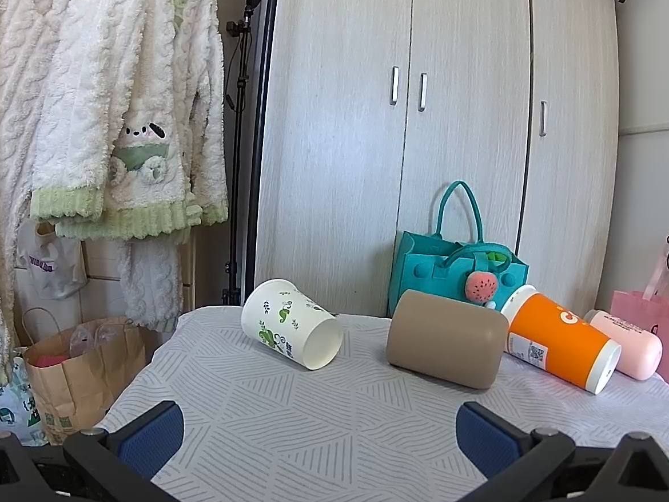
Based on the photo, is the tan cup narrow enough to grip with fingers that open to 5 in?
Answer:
yep
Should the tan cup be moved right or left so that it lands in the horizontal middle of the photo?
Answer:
left
